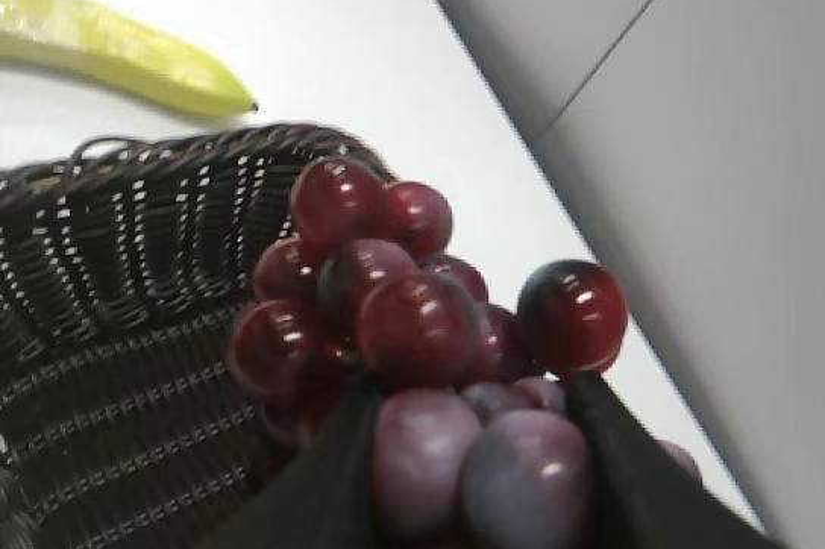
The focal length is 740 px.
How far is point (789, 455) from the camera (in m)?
0.374
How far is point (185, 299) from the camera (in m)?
0.324
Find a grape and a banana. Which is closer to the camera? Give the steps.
Grape: at (526, 478), depth ≈ 8.7 cm
Banana: at (52, 29), depth ≈ 34.3 cm
Comparison: 8.7 < 34.3
Answer: grape
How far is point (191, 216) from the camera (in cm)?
29.1
